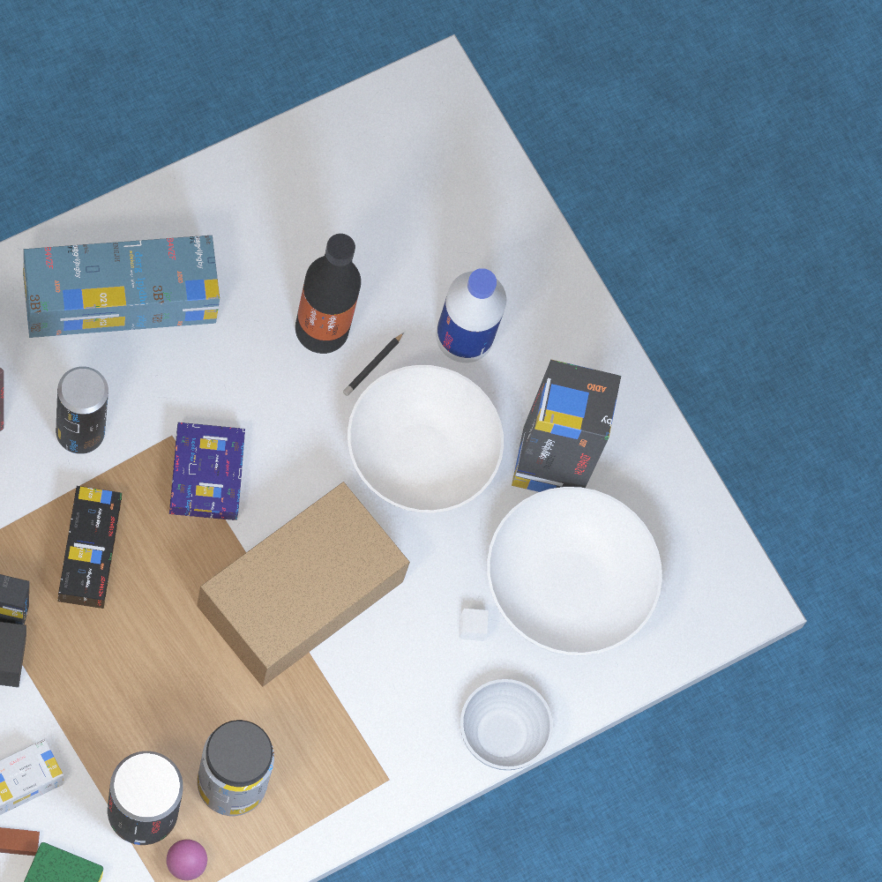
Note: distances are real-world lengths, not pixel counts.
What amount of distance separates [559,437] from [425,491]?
8.16 inches

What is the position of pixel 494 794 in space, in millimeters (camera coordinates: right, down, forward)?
(70, 464, 4685)

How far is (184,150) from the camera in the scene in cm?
494.8

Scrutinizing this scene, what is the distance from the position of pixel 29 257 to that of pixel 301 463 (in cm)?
36.8

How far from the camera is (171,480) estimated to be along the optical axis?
3.85m

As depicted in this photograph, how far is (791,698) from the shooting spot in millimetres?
4778

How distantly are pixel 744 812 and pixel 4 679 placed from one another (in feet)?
4.38

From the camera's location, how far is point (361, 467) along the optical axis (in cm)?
384.1

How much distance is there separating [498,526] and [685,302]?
47.76 inches

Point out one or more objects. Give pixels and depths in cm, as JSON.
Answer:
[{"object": "bowl", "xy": [574, 571], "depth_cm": 386.0}]

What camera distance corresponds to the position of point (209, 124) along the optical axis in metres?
4.96

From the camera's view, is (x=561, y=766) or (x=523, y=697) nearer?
(x=523, y=697)

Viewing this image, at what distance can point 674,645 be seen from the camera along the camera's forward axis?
12.627 ft

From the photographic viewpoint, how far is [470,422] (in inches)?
153.08

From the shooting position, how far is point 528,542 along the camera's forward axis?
3857mm

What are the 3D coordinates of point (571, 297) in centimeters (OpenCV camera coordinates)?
(14.6, -16.0, 397.4)
